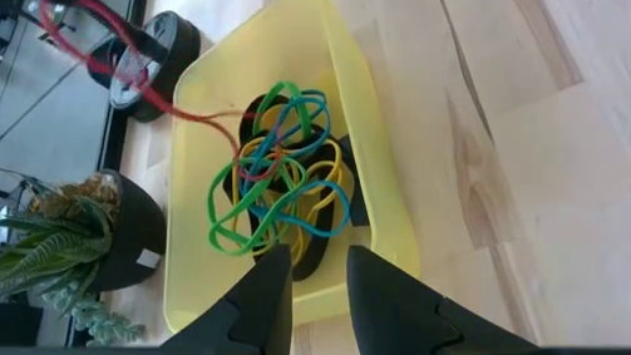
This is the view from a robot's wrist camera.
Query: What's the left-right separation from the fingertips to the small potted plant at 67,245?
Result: Left: 6.1 inches.
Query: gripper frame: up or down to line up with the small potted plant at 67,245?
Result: Down.
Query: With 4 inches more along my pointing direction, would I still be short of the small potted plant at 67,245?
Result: Yes.
